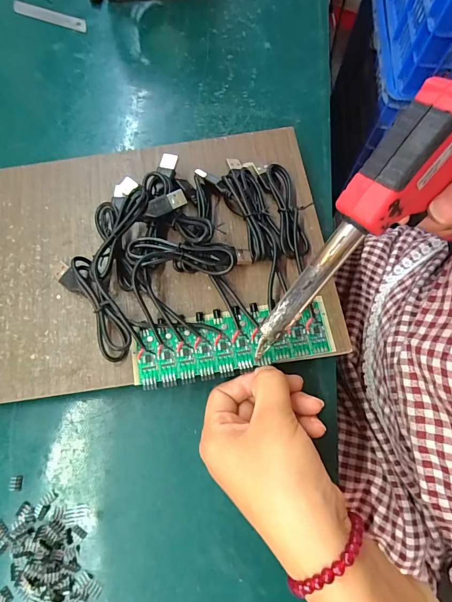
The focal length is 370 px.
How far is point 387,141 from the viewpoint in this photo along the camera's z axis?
0.195 m

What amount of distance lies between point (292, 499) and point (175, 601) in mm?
130

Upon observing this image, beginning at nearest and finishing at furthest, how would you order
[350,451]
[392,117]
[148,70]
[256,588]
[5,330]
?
1. [256,588]
2. [5,330]
3. [350,451]
4. [148,70]
5. [392,117]

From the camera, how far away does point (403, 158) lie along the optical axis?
0.190 metres

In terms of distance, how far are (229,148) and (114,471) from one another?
0.901 feet

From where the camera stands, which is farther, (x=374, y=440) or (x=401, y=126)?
(x=374, y=440)

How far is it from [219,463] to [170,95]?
0.356m

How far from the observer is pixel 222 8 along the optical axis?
0.414m

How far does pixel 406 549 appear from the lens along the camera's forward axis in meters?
0.328

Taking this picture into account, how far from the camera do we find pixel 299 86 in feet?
1.239

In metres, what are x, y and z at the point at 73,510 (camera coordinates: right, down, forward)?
(-0.108, 0.149, 0.259)

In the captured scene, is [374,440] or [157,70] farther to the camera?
[157,70]

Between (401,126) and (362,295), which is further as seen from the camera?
(362,295)

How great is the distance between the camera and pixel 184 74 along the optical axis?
38.7 centimetres

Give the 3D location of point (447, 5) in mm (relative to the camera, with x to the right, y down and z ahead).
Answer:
(363, -484, 601)

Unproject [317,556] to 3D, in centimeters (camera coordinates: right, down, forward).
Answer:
(4.3, 12.1, 17.6)

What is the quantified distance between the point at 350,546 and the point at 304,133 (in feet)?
1.099

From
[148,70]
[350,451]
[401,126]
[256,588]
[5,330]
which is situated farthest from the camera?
[148,70]

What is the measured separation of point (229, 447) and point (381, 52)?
96.5cm

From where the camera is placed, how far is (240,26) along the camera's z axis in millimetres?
406

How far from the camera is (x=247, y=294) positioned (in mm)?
274

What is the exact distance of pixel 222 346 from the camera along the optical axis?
0.261m

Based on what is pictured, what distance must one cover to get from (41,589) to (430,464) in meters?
0.274
